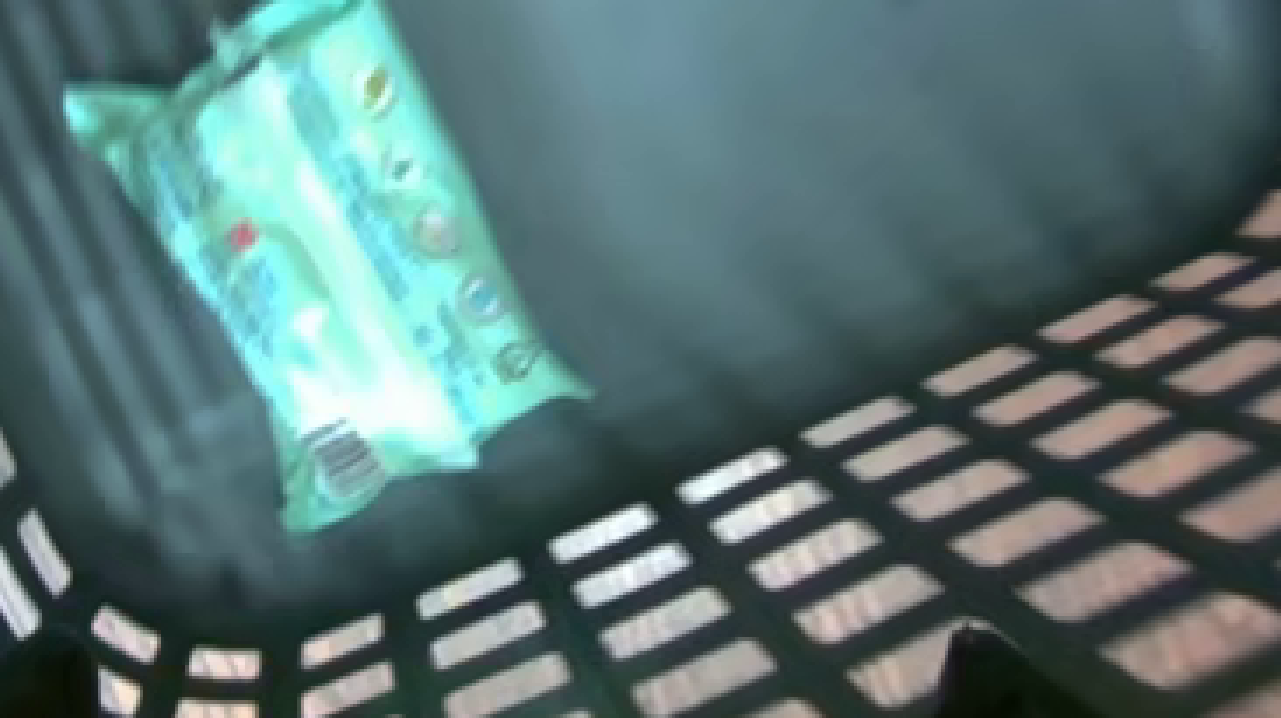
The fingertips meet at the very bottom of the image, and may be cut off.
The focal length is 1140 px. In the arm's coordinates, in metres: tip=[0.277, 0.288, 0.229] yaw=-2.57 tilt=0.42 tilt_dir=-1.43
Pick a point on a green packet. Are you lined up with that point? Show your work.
Green packet: pixel (292, 169)
Where the gripper would land: (360, 363)
Gap right in the image ≈ -0.016 m
Gap up in the image ≈ 0.049 m
Image right, in the arm's axes = (cos(yaw), sin(yaw)) = (cos(-2.57), sin(-2.57)) = (-0.841, -0.541)
Image up, in the arm's axes = (-sin(yaw), cos(yaw)) = (0.541, -0.841)
Move = gap right × image right + gap up × image up = -0.016 × (-0.841, -0.541) + 0.049 × (0.541, -0.841) = (0.040, -0.033) m
New position = tip + move = (0.277, 0.288) + (0.040, -0.033) = (0.317, 0.255) m
Length of the move = √(0.040² + (-0.033)²) = 0.052 m
Lined up (within 0.02 m)? 0.052 ≥ 0.02, so no
